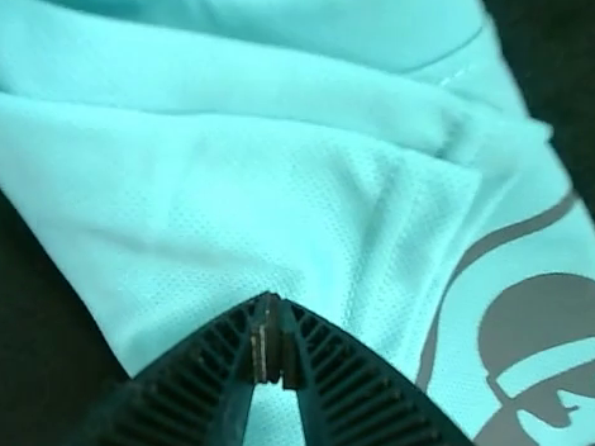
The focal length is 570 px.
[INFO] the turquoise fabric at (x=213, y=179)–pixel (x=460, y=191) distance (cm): 5.9
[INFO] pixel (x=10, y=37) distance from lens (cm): 12.7
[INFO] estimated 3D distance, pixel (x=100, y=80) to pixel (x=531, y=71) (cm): 10.2
